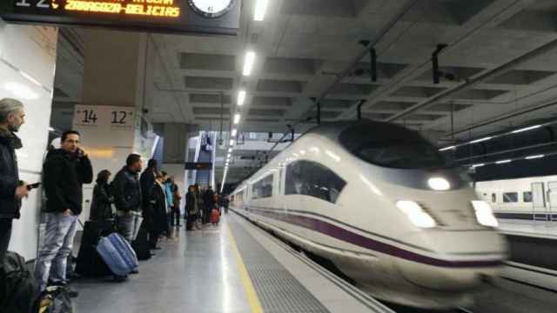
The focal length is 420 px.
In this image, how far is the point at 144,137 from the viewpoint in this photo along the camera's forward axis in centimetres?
984

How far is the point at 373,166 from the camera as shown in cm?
488

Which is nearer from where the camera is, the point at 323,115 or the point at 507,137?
the point at 323,115

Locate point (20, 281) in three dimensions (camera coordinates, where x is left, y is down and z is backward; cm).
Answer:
(166, 80, -268)

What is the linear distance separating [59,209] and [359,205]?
10.2 ft

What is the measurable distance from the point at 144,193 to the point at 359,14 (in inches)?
228

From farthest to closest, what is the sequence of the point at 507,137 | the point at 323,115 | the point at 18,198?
the point at 507,137 → the point at 323,115 → the point at 18,198

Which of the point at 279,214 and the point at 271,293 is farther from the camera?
the point at 279,214

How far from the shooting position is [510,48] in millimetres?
10977

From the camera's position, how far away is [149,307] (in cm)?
367

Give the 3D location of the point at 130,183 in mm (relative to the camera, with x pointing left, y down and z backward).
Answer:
(1951, 360, -5484)

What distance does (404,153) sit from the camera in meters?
5.12

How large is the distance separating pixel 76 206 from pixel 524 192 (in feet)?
55.3

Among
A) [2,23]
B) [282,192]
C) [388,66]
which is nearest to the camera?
[2,23]

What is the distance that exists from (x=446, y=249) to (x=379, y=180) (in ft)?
3.54

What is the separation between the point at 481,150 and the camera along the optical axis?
85.3ft

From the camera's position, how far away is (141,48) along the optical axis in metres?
9.16

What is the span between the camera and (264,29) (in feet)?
32.4

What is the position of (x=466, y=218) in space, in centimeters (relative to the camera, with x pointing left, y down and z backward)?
(-186, 62, -414)

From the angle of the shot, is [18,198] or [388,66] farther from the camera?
[388,66]

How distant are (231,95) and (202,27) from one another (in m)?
11.7

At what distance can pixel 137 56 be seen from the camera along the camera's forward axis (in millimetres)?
8953

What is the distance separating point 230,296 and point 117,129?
5562 mm
